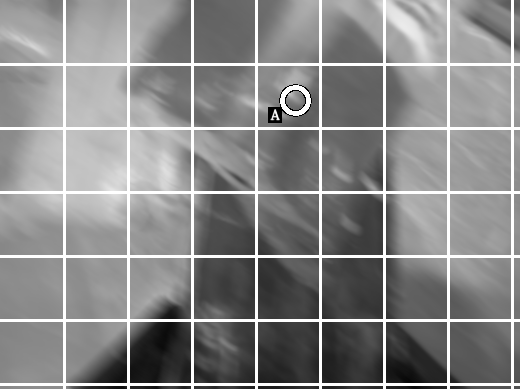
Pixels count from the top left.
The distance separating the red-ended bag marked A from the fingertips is 8.1 cm.
